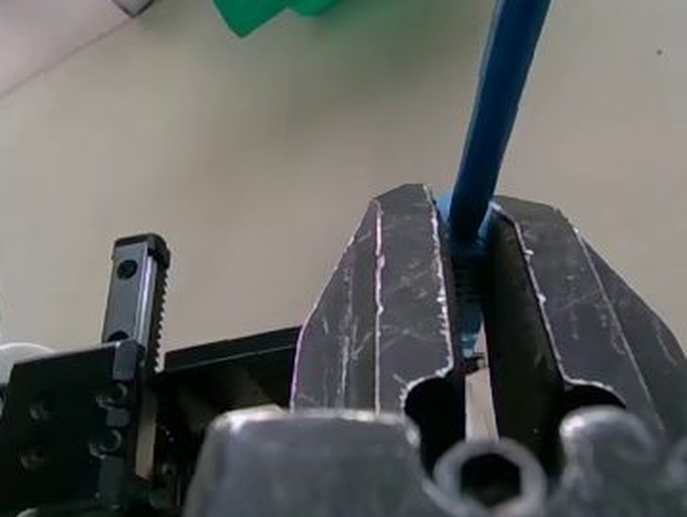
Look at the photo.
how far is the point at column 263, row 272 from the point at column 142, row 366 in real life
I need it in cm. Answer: 9.3
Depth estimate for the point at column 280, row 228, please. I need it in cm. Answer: 26.1
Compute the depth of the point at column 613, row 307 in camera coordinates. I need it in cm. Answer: 7.3
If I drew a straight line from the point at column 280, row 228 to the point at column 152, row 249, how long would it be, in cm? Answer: 7.4
